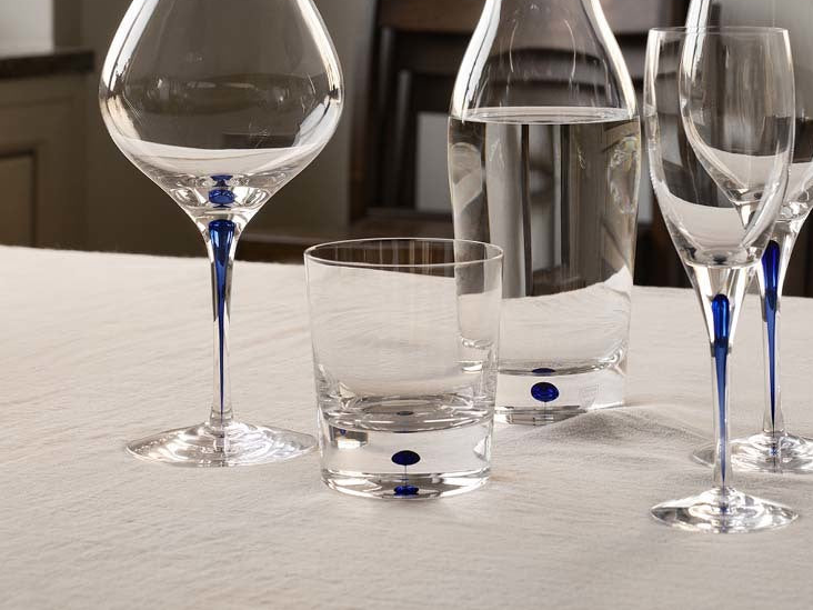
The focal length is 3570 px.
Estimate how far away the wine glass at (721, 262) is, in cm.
151.0
